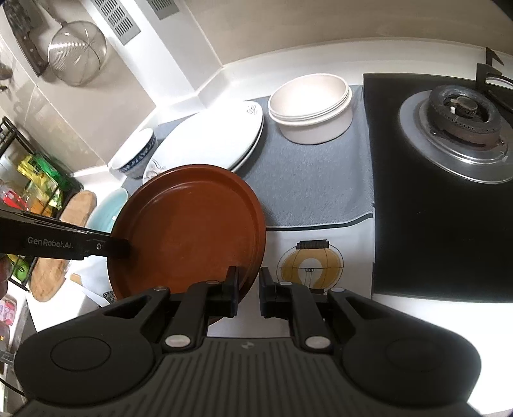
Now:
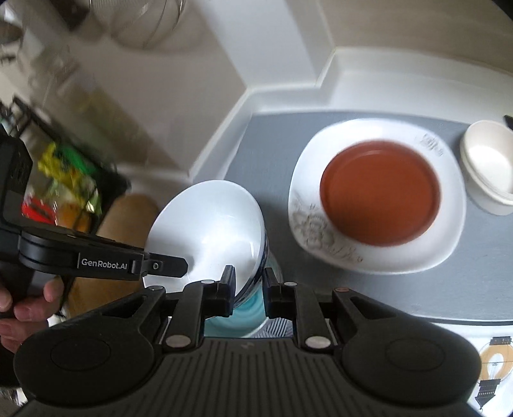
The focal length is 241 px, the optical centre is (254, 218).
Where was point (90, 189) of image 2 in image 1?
[53, 188]
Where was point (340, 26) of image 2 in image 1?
[222, 47]
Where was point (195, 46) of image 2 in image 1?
[116, 80]
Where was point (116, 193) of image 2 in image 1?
[72, 192]
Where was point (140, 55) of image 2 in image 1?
[79, 89]
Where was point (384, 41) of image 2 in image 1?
[255, 50]
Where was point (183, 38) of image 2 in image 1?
[107, 76]
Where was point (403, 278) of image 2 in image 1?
hidden
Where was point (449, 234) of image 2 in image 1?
[240, 160]
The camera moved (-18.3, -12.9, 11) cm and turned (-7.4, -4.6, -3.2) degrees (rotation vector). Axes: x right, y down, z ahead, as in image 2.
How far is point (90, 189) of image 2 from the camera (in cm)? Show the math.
Same point in image 1: (53, 188)
Lens distortion: too large to triangulate
Depth ≈ 46.9 cm
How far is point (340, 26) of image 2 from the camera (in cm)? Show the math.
Same point in image 1: (222, 47)
Lens distortion: too large to triangulate
Depth ≈ 32.6 cm
